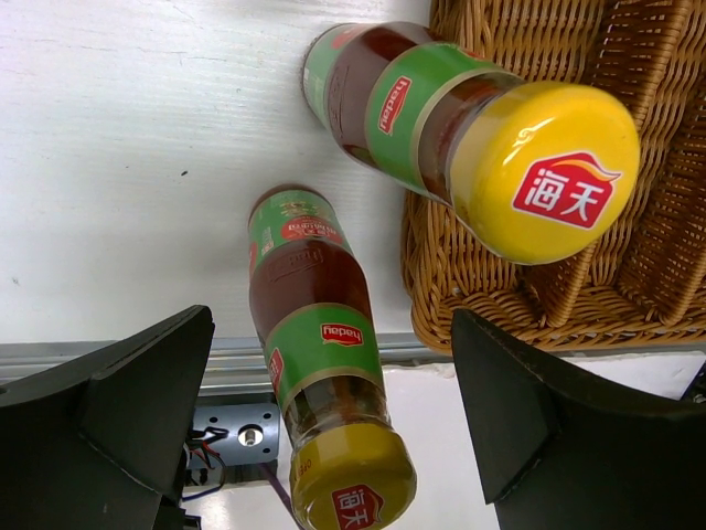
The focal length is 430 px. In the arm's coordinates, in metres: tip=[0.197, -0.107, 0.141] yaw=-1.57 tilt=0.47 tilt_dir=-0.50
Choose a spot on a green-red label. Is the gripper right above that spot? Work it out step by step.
Green-red label: at (324, 341)
Spot straight below the gripper: (329, 317)
Error right in the picture ≈ -0.004 m
Error up in the picture ≈ 0.000 m
Picture right, in the arm's axes = (cos(yaw), sin(yaw)) = (cos(-1.57), sin(-1.57)) = (0.001, -1.000)
Picture up, in the arm's axes = (-sin(yaw), cos(yaw)) = (1.000, 0.001)
Move = error right × picture right + error up × picture up = -0.004 × (0.001, -1.000) + 0.000 × (1.000, 0.001) = (0.000, 0.004) m
Goal = tip + move = (0.197, -0.107) + (0.000, 0.004) = (0.197, -0.103) m
Distance to move = √(0.000² + 0.004²) = 0.004 m
Lined up (within 0.02 m)? 0.004 < 0.02, so yes
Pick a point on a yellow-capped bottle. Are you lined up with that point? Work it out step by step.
Yellow-capped bottle: at (533, 162)
Spot straight below the gripper: (329, 317)
Error right in the picture ≈ 0.025 m
Error up in the picture ≈ 0.066 m
Picture right, in the arm's axes = (cos(yaw), sin(yaw)) = (cos(-1.57), sin(-1.57)) = (0.001, -1.000)
Picture up, in the arm's axes = (-sin(yaw), cos(yaw)) = (1.000, 0.001)
Move = error right × picture right + error up × picture up = 0.025 × (0.001, -1.000) + 0.066 × (1.000, 0.001) = (0.066, -0.025) m
Goal = tip + move = (0.197, -0.107) + (0.066, -0.025) = (0.263, -0.132) m
Distance to move = √(0.066² + (-0.025)²) = 0.071 m
Lined up (within 0.02 m)? 0.071 ≥ 0.02, so no
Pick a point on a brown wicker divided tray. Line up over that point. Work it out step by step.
Brown wicker divided tray: at (633, 289)
Spot straight below the gripper: (329, 317)
Error right in the picture ≈ 0.251 m
Error up in the picture ≈ -0.079 m, ignoring height (the point only appears above the landing spot because of the viewpoint)
Picture right, in the arm's axes = (cos(yaw), sin(yaw)) = (cos(-1.57), sin(-1.57)) = (0.001, -1.000)
Picture up, in the arm's axes = (-sin(yaw), cos(yaw)) = (1.000, 0.001)
Move = error right × picture right + error up × picture up = 0.251 × (0.001, -1.000) + (-0.079) × (1.000, 0.001) = (-0.079, -0.251) m
Goal = tip + move = (0.197, -0.107) + (-0.079, -0.251) = (0.118, -0.358) m
Distance to move = √((-0.079)² + (-0.251)²) = 0.263 m
Lined up already (within 0.02 m)? 0.263 ≥ 0.02, so no
